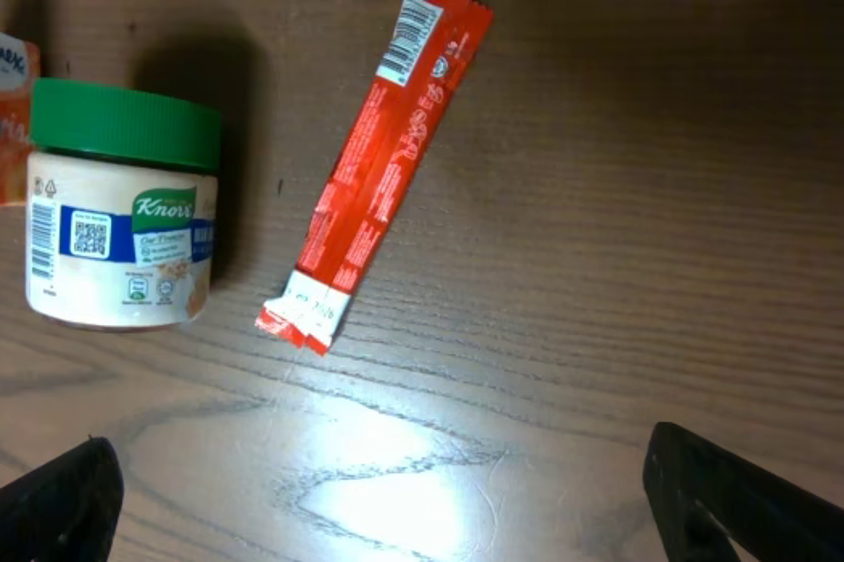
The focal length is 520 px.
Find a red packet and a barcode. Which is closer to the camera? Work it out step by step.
Red packet: pixel (345, 219), depth ≈ 21.0 cm
Barcode: pixel (44, 210), depth ≈ 17.4 cm
Compare the depths: 17.4 < 21.0
Answer: barcode
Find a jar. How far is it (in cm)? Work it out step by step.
Pixel: (123, 161)
Opposite edges: (112, 328), (128, 91)
Apparent size = √((128 − 112)² + (328 − 91)²) = 238 px
True size ≈ 8.0 cm
Depth = focal length × true size ÷ apparent size = 520 × 8.0 ÷ 238 = 17.5 cm
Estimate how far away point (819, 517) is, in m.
0.062
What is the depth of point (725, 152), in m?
0.188
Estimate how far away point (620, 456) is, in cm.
21.2
